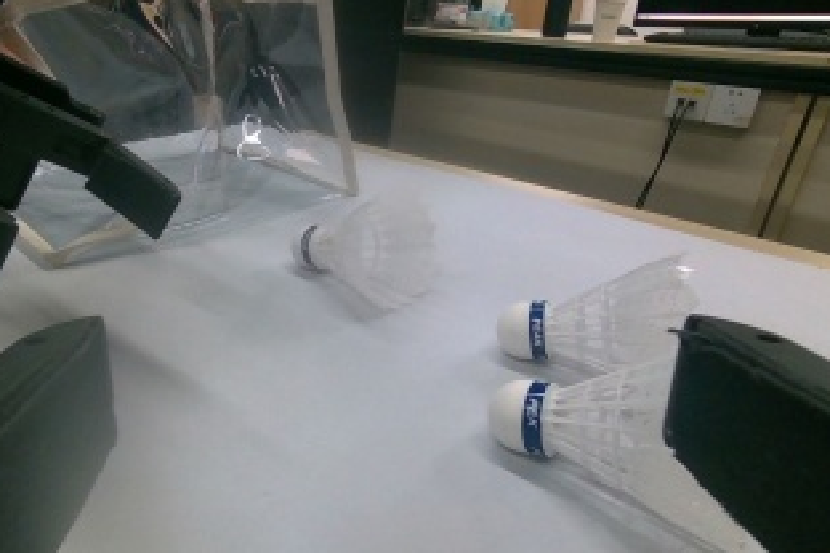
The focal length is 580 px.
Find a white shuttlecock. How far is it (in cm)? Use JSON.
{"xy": [605, 331], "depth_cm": 23.0}
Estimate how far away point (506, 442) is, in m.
0.20
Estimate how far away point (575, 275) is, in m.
0.35
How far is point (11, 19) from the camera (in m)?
0.24
